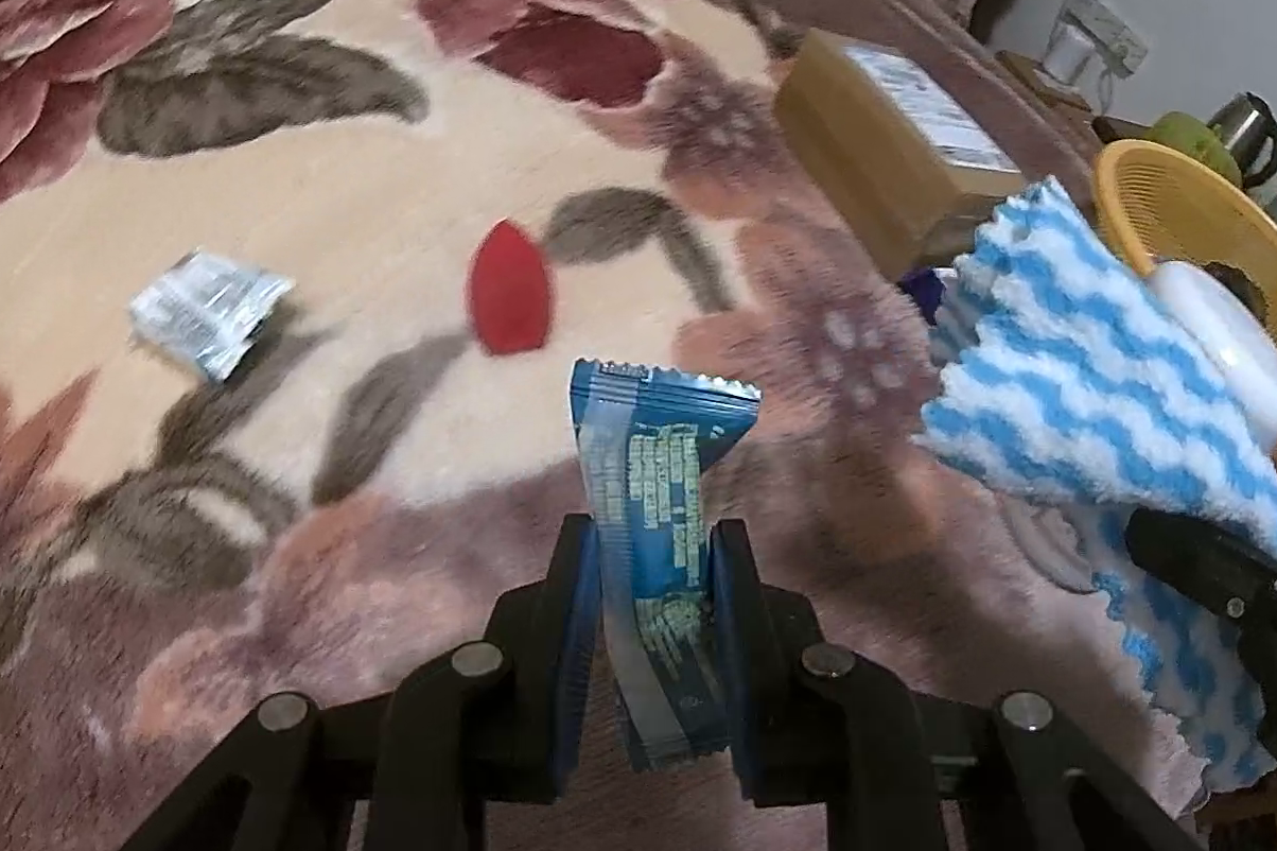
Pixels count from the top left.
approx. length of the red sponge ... 60 millimeters.
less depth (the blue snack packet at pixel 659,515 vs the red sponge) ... The blue snack packet.
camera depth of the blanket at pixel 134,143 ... 319 millimeters.
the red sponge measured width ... 38 millimeters.
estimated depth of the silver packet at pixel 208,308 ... 223 millimeters.
